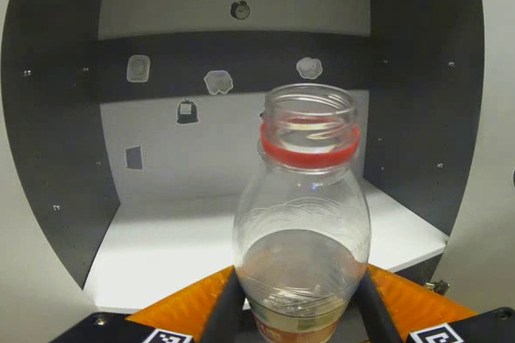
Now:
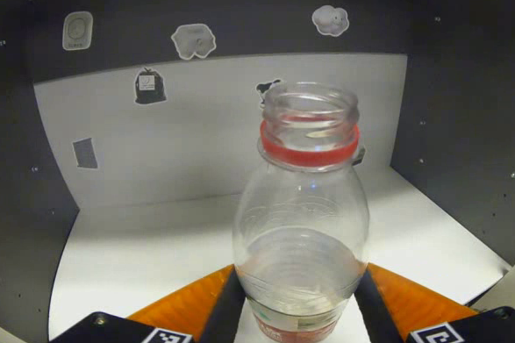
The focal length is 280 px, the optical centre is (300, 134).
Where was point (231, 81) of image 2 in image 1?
[244, 110]
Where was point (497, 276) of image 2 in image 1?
[441, 246]
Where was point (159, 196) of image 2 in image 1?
[186, 193]
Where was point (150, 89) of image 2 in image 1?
[187, 114]
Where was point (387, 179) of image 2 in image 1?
[360, 184]
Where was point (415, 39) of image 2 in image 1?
[372, 76]
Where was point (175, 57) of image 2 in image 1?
[205, 92]
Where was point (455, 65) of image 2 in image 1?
[399, 93]
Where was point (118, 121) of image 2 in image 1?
[162, 135]
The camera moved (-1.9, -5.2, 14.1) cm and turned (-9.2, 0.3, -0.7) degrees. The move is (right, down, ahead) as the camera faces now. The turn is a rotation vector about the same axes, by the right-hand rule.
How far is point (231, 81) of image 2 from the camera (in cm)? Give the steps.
Match in image 1: (244, 110)
Lens distortion: too large to triangulate
Depth: about 29.8 cm
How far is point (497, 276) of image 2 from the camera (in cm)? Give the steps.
Match in image 1: (441, 246)
Lens distortion: too large to triangulate
Depth: about 21.3 cm
